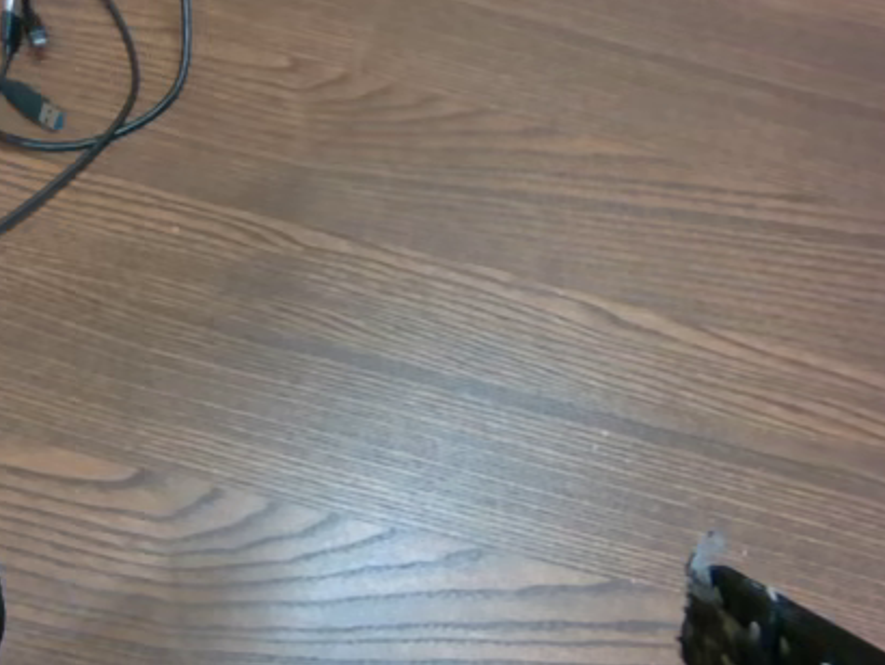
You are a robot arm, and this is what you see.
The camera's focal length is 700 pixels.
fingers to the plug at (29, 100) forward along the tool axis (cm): 37.2
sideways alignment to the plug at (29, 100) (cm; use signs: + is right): -19.6
